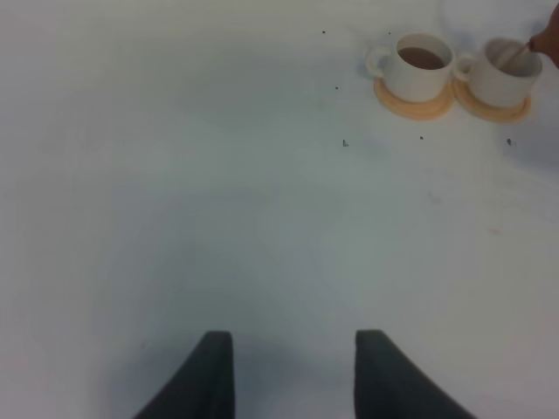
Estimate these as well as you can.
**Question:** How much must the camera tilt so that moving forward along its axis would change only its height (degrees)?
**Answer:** 37 deg.

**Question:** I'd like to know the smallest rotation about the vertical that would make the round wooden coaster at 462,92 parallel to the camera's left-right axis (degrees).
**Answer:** 10 deg.

